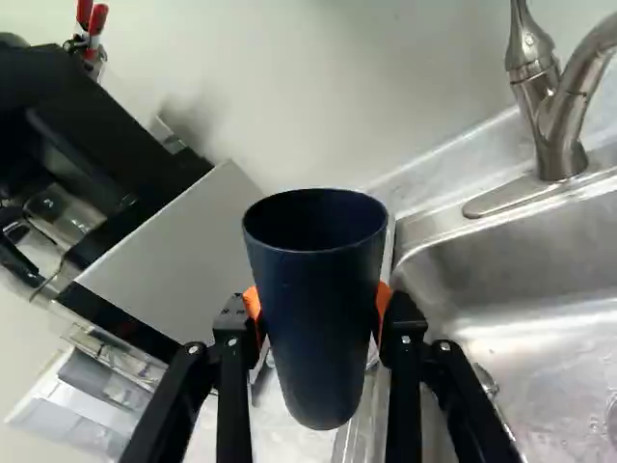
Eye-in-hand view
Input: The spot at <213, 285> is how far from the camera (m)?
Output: It's 0.387 m away.
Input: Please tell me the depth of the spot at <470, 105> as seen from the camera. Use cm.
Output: I'd say 37.3 cm.
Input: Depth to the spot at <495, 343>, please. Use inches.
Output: The camera is 15.7 in from the spot at <495, 343>.
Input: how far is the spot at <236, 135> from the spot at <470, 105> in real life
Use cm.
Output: They're about 46.8 cm apart.
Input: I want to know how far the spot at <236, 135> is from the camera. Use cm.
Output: That's 53.4 cm.
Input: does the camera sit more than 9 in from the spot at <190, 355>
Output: no
